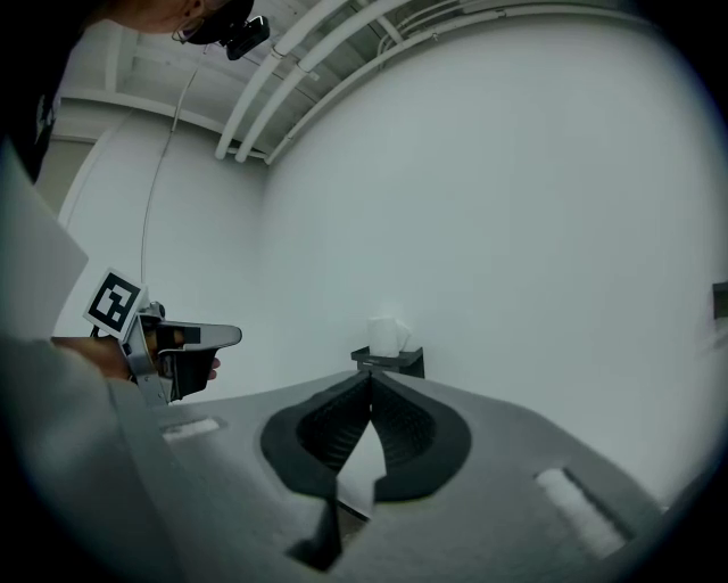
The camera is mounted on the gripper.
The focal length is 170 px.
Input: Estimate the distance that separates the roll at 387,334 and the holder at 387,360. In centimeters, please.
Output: 6.9
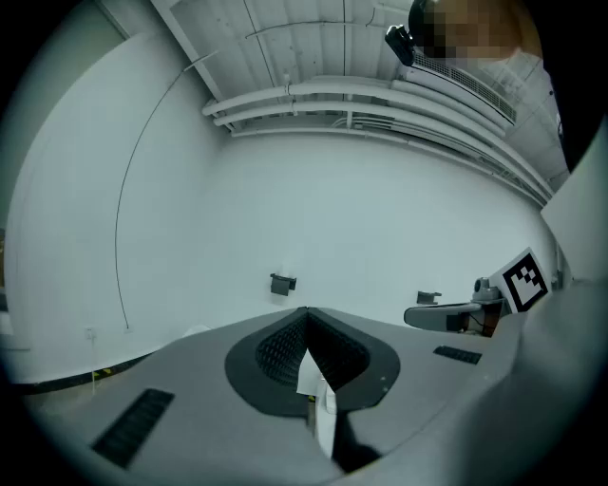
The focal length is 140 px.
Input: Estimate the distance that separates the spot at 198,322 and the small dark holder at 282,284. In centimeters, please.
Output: 98.9
